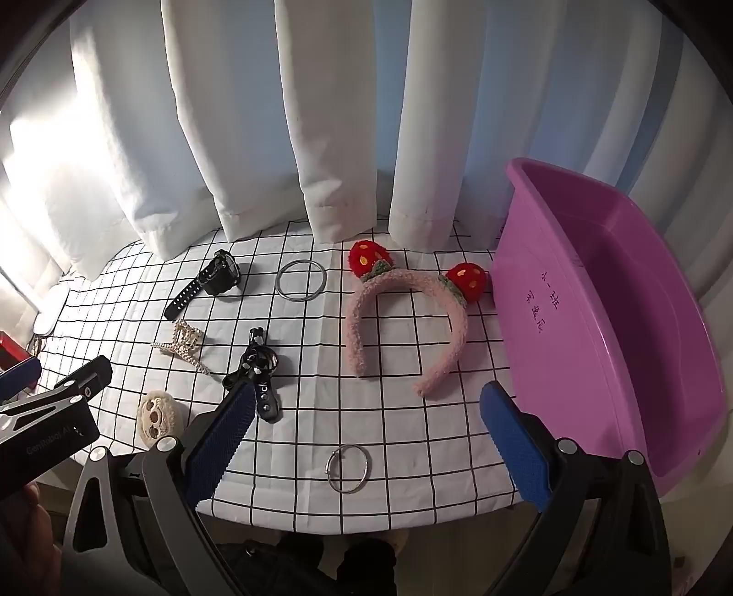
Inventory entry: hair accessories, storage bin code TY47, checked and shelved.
Q: Is it the case that the surface at (277, 256) is closer to the camera than the surface at (234, 405)?
A: no
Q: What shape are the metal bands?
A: Round, like rings
Q: distance from camera to the surface at (148, 445), in inches? Roughly is fine.
A: 9 inches
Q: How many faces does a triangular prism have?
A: A triangular prism has five faces.
Q: How far into the scene is the fluffy pink strawberry headband at pixel (408, 279), counting from the camera, in inches? Roughly is fine.
A: 14 inches
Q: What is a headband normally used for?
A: It is worn on the head to hold hair back or as decoration.
Q: How far away does the surface at (404, 461) sit from the point where this was shot, in inches? Roughly is fine.
A: 10 inches
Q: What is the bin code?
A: The storage bin code is TY47.
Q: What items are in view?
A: Headband, metal rings, watch, hair clip, plastic tub, curtain
